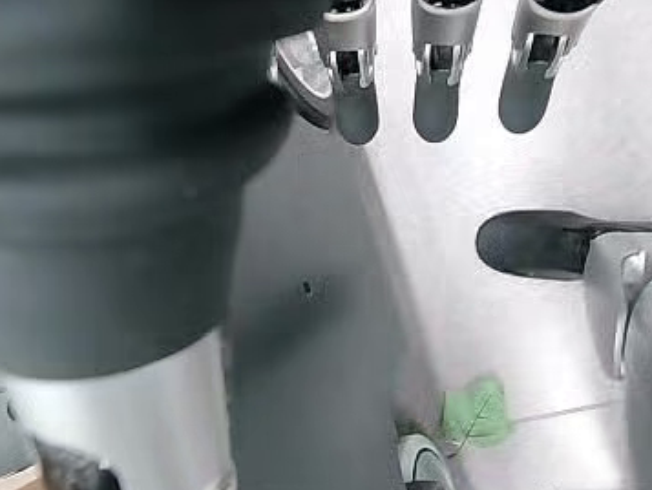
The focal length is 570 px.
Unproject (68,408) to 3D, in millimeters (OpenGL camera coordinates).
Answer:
(-30, -19, -68)

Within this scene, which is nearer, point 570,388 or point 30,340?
point 30,340

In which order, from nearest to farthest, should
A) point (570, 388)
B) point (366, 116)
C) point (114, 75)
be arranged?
point (114, 75)
point (366, 116)
point (570, 388)

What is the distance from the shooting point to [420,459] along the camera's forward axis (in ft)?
1.690

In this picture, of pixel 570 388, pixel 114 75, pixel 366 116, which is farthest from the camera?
pixel 570 388

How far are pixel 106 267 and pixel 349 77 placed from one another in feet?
0.417

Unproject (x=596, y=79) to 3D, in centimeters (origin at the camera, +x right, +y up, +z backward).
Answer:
(25.9, 15.8, -54.6)

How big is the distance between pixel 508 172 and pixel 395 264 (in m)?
0.157

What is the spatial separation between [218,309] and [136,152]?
2.5 centimetres

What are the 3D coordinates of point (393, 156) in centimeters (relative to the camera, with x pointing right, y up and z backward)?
(7.5, 9.8, -63.9)

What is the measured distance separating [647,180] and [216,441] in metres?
0.561

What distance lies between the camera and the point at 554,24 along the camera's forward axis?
138mm

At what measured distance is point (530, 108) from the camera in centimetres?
17.3

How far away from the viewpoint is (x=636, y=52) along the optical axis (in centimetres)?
53.1

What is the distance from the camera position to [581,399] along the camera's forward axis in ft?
1.871

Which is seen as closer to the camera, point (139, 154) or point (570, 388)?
point (139, 154)

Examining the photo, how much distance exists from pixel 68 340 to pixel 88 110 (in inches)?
1.04

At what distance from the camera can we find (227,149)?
62 millimetres

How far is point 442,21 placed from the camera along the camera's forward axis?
6.01 inches

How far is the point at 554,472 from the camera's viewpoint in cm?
58.5

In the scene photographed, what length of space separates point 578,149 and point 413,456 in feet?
1.098

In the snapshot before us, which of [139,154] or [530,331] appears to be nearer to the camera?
[139,154]

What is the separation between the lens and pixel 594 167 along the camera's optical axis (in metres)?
0.552
